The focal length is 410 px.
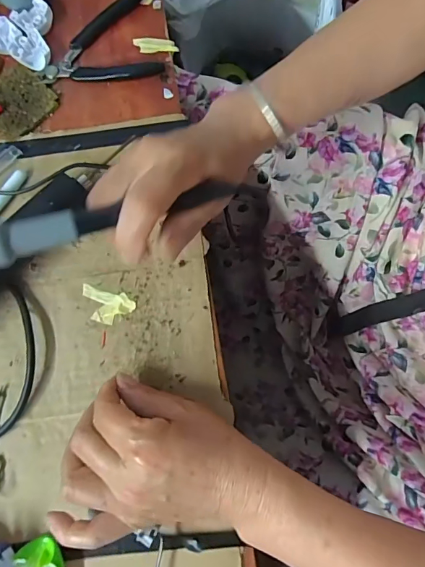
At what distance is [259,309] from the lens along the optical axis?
0.617 meters

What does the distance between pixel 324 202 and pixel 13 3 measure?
1.157ft

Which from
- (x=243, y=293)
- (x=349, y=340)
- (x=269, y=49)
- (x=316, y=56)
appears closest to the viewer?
(x=316, y=56)

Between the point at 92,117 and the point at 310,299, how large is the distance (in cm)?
36.2

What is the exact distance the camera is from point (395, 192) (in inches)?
15.47

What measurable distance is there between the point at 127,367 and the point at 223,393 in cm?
7.8

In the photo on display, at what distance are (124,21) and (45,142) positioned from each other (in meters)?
0.138

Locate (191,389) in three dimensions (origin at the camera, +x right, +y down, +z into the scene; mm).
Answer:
(-16, 82, 322)

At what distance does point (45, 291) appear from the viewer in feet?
1.096

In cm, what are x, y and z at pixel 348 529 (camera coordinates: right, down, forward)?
(8.2, 14.8, 25.8)

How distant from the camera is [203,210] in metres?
0.239

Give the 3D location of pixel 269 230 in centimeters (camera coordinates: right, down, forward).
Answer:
(6.6, -6.1, 46.0)

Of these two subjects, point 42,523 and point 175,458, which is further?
point 42,523

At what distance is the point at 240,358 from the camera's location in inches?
25.67

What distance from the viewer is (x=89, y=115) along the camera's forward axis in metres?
0.356

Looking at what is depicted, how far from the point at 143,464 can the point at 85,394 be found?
0.103m

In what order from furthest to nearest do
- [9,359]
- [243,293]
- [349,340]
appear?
[243,293] > [349,340] > [9,359]

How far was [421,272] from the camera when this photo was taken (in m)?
0.394

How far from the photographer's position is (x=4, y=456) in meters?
0.318

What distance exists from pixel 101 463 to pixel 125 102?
0.962 ft

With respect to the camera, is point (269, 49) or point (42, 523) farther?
point (269, 49)

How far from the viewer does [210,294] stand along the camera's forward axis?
1.088ft

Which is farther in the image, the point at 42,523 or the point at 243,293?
the point at 243,293
